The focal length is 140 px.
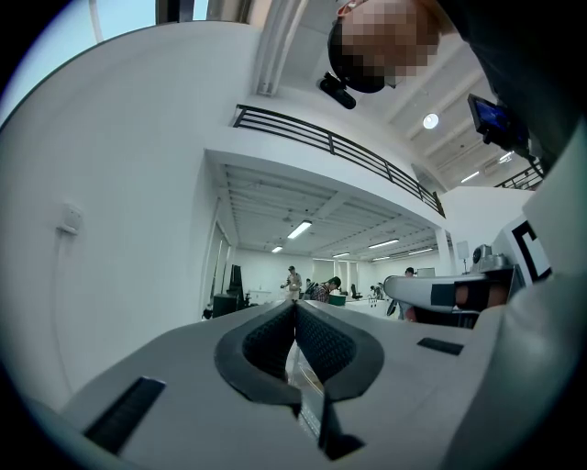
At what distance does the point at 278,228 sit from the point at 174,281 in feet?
10.293

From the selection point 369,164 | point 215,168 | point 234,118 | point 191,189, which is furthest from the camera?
point 369,164

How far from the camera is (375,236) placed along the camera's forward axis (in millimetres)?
4256

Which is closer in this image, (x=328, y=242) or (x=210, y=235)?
(x=210, y=235)

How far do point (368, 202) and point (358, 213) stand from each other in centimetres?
45.8

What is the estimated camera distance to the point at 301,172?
5.048 ft

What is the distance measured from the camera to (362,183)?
1.778m

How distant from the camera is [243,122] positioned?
1673 millimetres

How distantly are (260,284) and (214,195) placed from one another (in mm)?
4619

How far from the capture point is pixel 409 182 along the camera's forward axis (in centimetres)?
275.6

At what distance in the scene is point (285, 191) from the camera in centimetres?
232.9

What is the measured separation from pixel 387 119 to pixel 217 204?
5.043 meters

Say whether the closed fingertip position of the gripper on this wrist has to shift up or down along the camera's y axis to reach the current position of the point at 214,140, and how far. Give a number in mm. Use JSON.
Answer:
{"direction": "up", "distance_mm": 1088}

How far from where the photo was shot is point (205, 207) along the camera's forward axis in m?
1.690

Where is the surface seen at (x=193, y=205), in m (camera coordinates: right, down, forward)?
(-1.043, -0.321, 1.292)

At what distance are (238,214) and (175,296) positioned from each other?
8.193ft

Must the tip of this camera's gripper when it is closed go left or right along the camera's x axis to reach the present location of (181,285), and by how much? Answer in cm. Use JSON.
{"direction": "left", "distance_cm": 114.3}

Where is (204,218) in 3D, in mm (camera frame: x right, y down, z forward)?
(-1178, -234, 1707)

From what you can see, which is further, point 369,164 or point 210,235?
point 369,164

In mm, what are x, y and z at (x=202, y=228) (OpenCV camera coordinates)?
(-1195, -94, 1673)

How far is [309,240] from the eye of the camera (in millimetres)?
5004

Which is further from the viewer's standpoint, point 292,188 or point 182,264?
point 292,188

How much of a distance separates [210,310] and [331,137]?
426.0 cm

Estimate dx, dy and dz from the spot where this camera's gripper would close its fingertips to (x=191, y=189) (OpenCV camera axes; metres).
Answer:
(-0.984, -0.498, 1.036)

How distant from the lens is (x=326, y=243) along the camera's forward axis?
528.0 centimetres

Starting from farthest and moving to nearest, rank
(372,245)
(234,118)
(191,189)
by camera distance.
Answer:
1. (372,245)
2. (234,118)
3. (191,189)

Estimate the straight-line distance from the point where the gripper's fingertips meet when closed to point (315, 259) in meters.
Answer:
6.656
